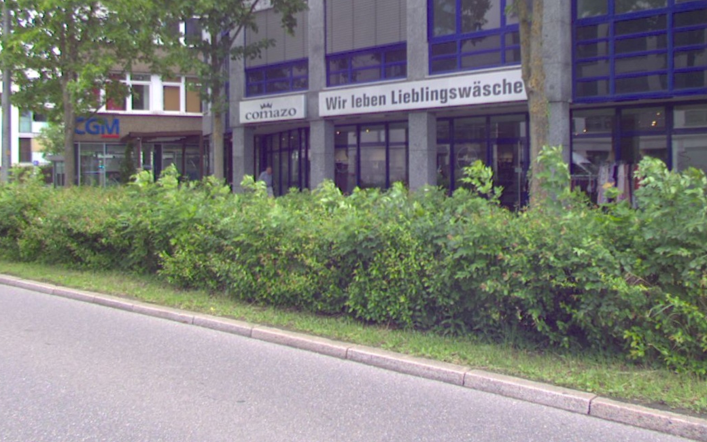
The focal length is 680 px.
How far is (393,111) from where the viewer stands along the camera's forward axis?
1828cm

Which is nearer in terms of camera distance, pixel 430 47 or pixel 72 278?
pixel 72 278

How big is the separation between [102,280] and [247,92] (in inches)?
552

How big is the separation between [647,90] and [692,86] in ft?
2.94

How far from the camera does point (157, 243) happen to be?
29.9 ft

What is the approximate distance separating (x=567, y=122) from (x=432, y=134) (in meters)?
3.76

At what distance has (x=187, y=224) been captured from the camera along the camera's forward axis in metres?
8.62

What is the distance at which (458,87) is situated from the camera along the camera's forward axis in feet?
55.2

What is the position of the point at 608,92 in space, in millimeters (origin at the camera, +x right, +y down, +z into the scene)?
(5786, -2829, 15184)

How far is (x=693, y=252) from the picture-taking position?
15.4 feet

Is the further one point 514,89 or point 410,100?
point 410,100

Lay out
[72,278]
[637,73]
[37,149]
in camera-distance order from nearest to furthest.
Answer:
[72,278]
[637,73]
[37,149]

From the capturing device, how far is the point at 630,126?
63.0ft

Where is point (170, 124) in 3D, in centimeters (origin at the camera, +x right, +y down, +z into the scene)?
(-893, -459, 3291)

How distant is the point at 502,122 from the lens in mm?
19666

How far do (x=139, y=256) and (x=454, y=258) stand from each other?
16.2 feet

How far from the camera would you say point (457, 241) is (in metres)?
6.15

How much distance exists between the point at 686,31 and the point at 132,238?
1181 cm

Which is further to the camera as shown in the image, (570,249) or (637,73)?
(637,73)

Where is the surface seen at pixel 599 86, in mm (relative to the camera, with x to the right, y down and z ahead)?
(5659, -3002, 15366)

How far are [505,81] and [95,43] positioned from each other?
16841mm

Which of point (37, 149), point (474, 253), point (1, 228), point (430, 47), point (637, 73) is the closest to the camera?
point (474, 253)

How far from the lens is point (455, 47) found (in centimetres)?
1718
